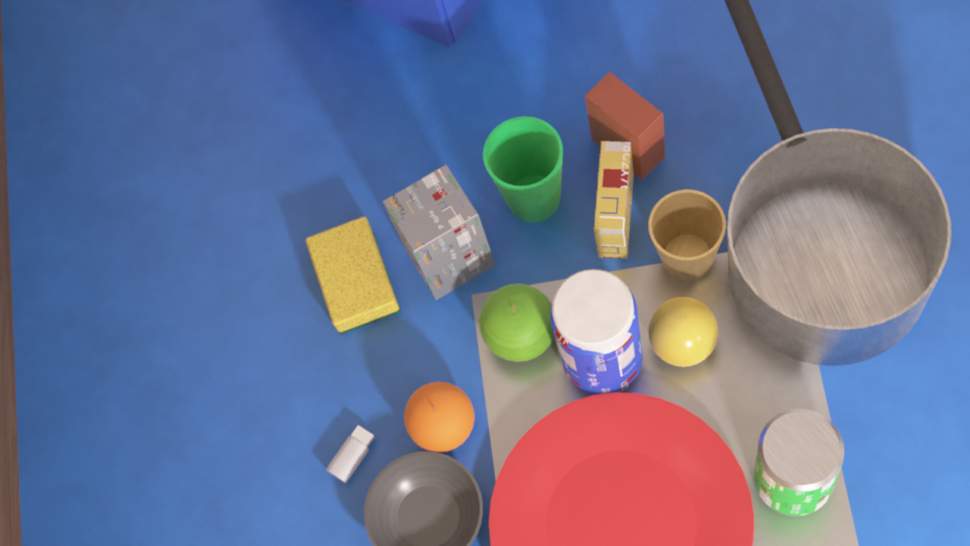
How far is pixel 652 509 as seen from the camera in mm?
1395

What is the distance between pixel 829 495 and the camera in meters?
1.36

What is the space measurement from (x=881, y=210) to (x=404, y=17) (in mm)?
544

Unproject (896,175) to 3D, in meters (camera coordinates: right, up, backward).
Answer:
(0.394, 0.093, -1.417)

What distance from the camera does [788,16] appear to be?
1.57m

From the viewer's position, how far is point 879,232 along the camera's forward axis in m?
1.47

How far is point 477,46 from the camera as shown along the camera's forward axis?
5.275 feet

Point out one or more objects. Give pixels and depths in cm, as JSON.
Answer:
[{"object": "jar", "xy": [597, 331], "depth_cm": 130.8}, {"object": "plug", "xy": [350, 454], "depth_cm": 144.0}]

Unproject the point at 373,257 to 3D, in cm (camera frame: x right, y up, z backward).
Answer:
(-11.3, 1.6, -149.9)

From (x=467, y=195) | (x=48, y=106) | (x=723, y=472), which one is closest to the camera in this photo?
(x=723, y=472)

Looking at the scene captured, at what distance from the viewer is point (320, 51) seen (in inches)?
64.25

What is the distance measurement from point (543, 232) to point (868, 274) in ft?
1.07

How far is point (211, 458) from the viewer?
147.6 cm

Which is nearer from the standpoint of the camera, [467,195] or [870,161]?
[870,161]

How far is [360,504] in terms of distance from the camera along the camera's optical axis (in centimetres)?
143.9

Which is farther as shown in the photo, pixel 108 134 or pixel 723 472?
pixel 108 134

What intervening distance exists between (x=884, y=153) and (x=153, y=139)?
2.538 feet

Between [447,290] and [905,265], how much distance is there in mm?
454
